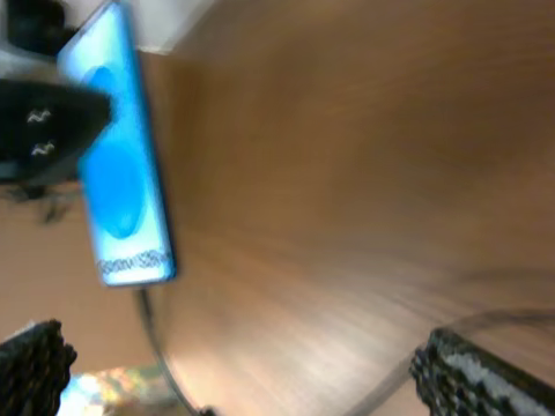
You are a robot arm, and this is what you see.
[INFO] distance from camera to the spot at pixel (x=200, y=121): 0.753 m
[INFO] the spot at pixel (x=198, y=44) distance from the spot at pixel (x=482, y=231): 0.699 m
[INFO] the spot at pixel (x=450, y=227) z distance from camera: 0.281 m
[INFO] point-to-point distance the spot at pixel (x=200, y=121)–the spot at pixel (x=290, y=119): 0.342 m
[INFO] farther one between the spot at pixel (x=448, y=322) and the spot at pixel (x=145, y=363): The spot at pixel (x=145, y=363)
[INFO] depth gap the spot at pixel (x=290, y=119) vs the spot at pixel (x=482, y=231): 0.205 m
[INFO] the spot at pixel (x=198, y=44) depth (from camera): 0.776 m
[INFO] the spot at pixel (x=450, y=227) ↔ the spot at pixel (x=145, y=363) distance: 0.893 m
